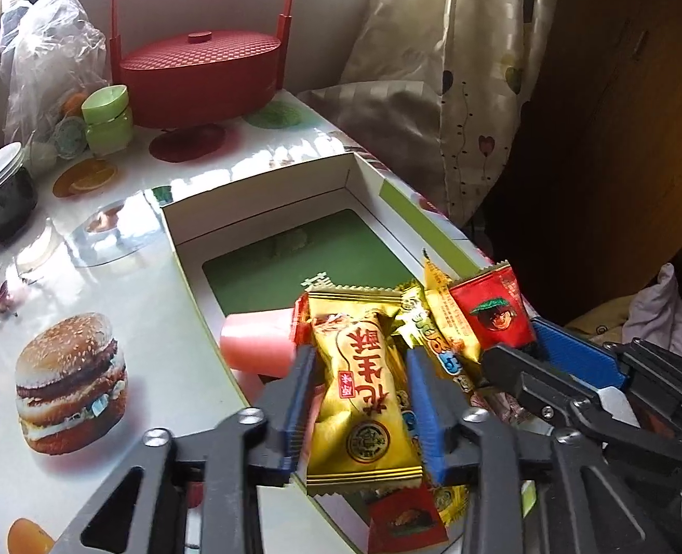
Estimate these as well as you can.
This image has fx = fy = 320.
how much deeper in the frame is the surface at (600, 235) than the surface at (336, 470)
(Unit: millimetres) 534
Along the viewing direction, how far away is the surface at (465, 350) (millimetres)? 140
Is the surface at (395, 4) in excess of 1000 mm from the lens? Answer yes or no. No
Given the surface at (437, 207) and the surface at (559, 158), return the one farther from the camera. surface at (559, 158)
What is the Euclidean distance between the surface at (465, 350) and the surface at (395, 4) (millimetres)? 646
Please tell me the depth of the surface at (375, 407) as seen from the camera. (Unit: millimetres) 97
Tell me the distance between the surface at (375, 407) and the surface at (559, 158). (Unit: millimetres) 836
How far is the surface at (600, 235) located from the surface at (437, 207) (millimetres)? 508
